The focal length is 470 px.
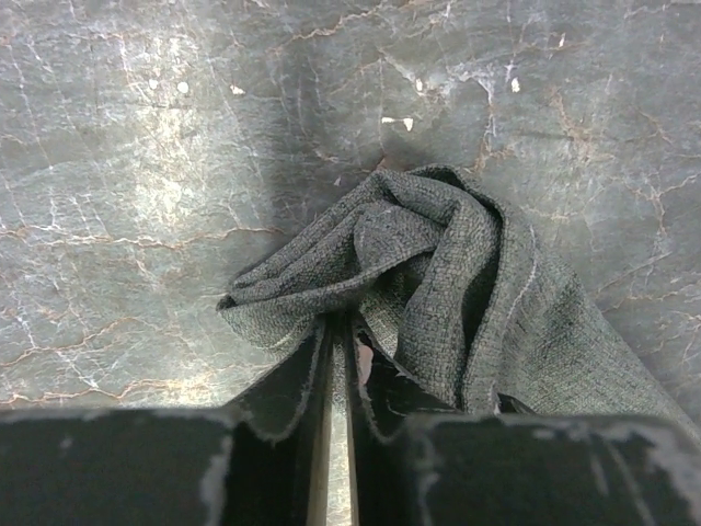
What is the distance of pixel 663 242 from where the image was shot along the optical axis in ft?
0.529

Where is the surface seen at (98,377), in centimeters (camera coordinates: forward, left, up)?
(15.8, 8.6, -3.9)

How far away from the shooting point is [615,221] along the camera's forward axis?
0.155m

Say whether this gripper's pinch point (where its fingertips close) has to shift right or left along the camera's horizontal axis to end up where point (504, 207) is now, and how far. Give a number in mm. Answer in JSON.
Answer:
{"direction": "right", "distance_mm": 45}

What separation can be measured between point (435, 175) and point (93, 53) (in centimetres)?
9.5

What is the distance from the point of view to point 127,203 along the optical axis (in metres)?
0.133

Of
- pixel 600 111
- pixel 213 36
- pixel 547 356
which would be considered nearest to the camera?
pixel 213 36

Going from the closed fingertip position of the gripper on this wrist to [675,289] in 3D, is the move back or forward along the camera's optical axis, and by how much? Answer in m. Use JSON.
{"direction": "forward", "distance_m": 0.022}

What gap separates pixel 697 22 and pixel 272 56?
11.6cm

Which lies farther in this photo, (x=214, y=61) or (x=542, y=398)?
(x=542, y=398)

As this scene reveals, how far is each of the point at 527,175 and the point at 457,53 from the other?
43 millimetres

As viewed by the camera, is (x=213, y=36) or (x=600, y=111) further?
(x=600, y=111)

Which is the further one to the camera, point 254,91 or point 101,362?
point 101,362

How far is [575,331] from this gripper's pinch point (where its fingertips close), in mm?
78

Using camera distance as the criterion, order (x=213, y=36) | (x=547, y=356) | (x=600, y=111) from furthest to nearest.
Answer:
(x=547, y=356)
(x=600, y=111)
(x=213, y=36)

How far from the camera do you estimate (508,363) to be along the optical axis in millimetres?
150

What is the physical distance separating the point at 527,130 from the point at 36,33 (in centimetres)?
13.1

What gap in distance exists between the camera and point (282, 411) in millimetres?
76

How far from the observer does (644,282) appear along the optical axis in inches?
6.62

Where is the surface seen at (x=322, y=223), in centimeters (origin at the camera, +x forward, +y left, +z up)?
(14.1, 0.8, 1.2)

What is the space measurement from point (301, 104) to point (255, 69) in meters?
0.015

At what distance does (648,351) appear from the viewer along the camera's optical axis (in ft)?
0.602

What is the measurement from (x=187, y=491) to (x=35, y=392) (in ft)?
0.534

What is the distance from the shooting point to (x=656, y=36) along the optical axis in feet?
0.428

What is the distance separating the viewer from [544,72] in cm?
13.1

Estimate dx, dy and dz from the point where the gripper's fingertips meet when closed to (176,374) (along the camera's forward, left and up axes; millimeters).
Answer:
(12, 56, -19)

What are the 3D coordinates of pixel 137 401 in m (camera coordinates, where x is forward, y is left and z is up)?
(0.165, 0.075, -0.049)
